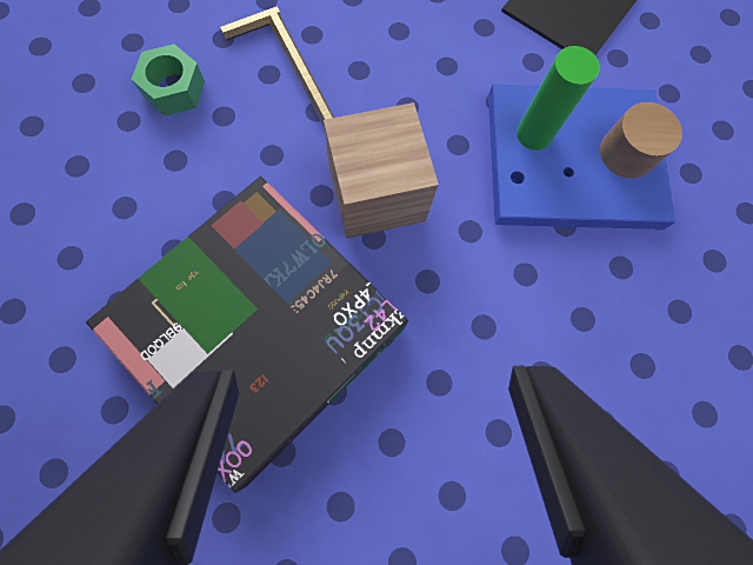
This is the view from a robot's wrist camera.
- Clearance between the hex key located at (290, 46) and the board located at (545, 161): 70 mm
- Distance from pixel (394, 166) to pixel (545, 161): 78 mm
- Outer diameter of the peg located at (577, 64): 17 mm
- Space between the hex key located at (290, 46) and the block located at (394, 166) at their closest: 11 mm
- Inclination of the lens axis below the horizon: 75 degrees
